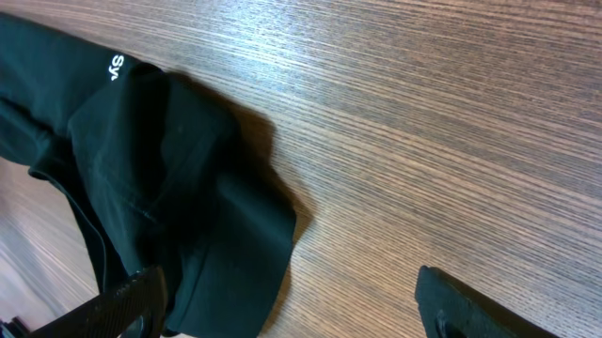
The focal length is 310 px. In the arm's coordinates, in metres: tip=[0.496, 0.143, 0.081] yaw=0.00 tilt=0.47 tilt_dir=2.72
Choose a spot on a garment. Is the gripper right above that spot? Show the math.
Garment: at (116, 134)
Spot straight below the gripper: (365, 196)
Error right in the picture: about -0.157 m
Error up in the picture: about 0.029 m
Picture right, in the arm's axes = (cos(yaw), sin(yaw)) = (cos(0.00), sin(0.00)) = (1.000, 0.000)
Picture up, in the arm's axes = (-sin(yaw), cos(yaw)) = (0.000, 1.000)
Move = error right * picture right + error up * picture up = -0.157 * (1.000, 0.000) + 0.029 * (0.000, 1.000) = (-0.157, 0.029) m
Target = tip + move = (0.496, 0.143) + (-0.157, 0.029) = (0.339, 0.172) m
Length of the move = sqrt((-0.157)^2 + 0.029^2) = 0.160 m
Lined up (within 0.02 m)? 0.160 >= 0.02, so no
